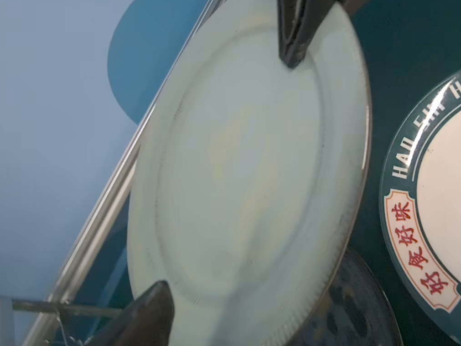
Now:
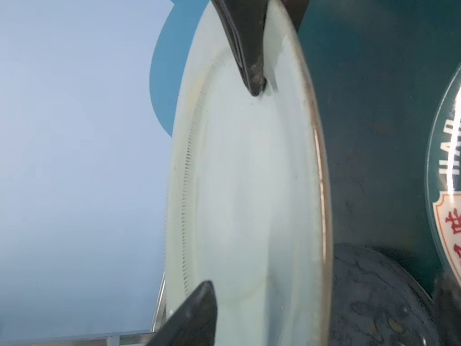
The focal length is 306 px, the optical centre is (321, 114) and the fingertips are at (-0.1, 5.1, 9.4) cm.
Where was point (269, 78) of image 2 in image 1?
[307, 56]
